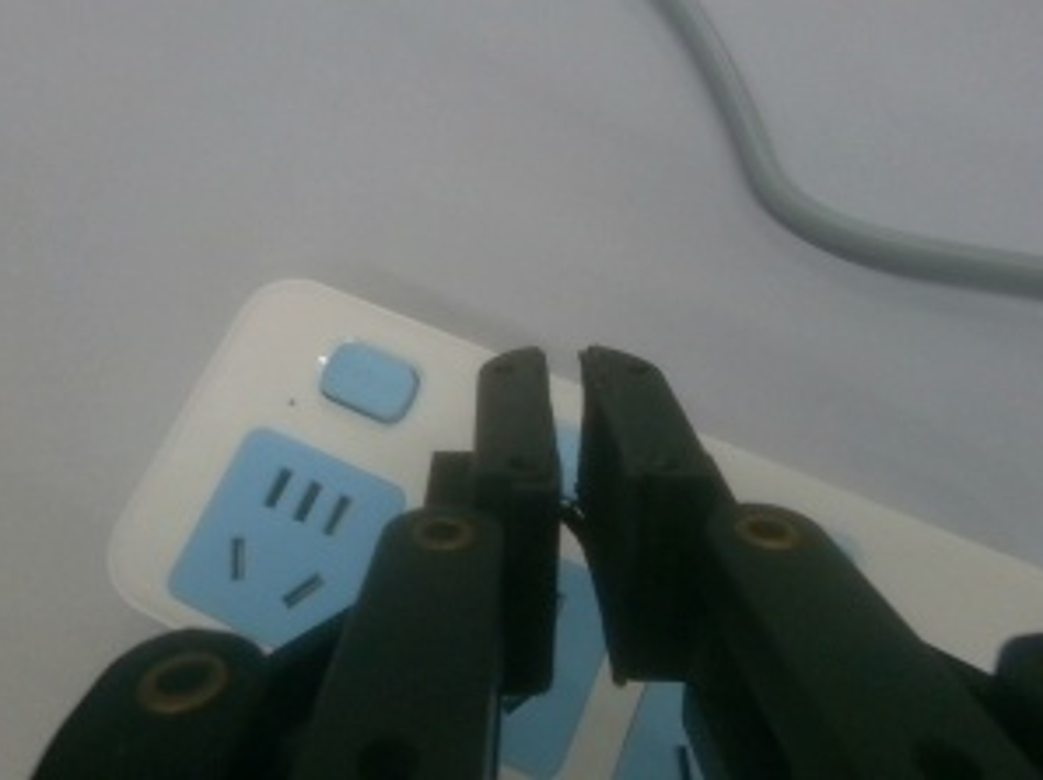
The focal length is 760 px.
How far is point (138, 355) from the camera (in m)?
0.183
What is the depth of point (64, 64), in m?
0.213
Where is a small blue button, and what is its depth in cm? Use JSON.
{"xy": [369, 383], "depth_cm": 14.6}
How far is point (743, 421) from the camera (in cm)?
17.1
